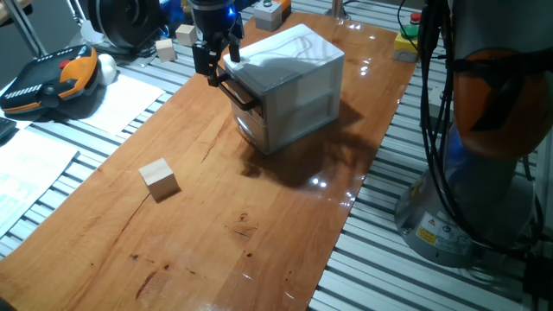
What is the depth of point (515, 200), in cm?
65.9
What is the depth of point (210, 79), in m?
0.780
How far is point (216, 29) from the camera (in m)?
0.716
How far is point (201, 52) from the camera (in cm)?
71.9
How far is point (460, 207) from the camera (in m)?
0.669
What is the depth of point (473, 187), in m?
0.652
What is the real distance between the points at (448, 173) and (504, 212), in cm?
11.1
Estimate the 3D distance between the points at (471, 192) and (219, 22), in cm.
51.7
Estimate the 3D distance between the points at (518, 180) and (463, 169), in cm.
8.7
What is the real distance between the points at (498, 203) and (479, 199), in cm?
3.3
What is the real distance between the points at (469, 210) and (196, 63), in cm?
54.6
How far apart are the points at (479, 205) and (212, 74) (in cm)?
53.2
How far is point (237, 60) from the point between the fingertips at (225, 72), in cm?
4.4
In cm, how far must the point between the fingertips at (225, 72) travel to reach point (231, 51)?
5.0
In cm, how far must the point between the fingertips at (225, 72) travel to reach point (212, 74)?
5.9
